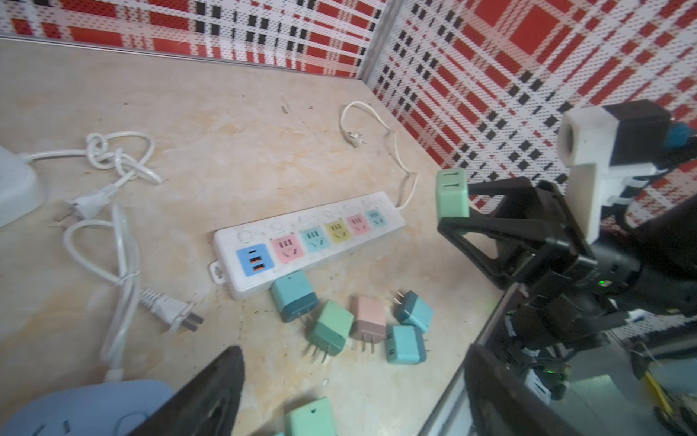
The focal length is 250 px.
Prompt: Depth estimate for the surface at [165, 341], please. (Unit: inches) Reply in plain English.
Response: The surface at [165, 341] has a depth from the camera of 9.6 inches.

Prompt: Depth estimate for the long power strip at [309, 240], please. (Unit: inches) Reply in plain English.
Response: The long power strip at [309, 240] has a depth from the camera of 13.6 inches.

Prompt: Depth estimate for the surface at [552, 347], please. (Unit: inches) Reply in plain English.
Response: The surface at [552, 347] has a depth from the camera of 16.0 inches.

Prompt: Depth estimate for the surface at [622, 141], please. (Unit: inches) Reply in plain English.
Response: The surface at [622, 141] has a depth from the camera of 6.0 inches.

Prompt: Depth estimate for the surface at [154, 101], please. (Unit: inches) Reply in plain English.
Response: The surface at [154, 101] has a depth from the camera of 16.1 inches.

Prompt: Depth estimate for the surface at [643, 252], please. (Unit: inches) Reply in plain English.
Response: The surface at [643, 252] has a depth from the camera of 7.9 inches.

